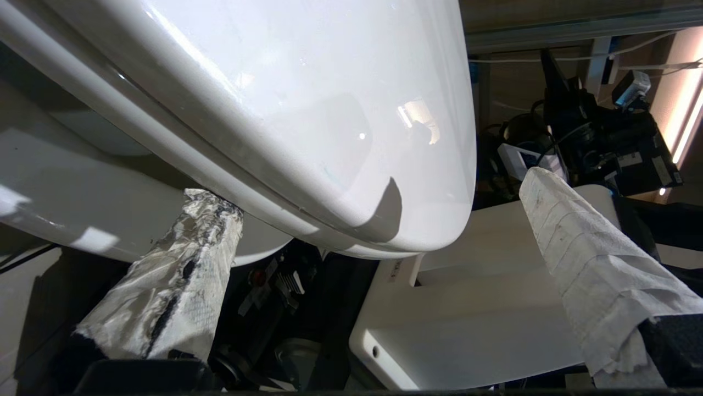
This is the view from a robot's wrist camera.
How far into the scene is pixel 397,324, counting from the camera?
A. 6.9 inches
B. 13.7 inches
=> B
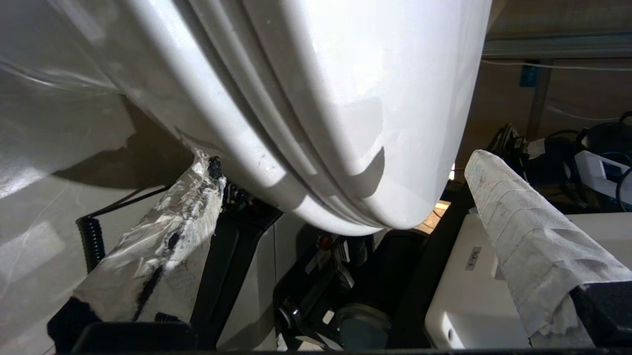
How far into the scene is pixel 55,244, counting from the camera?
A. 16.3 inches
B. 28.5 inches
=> A
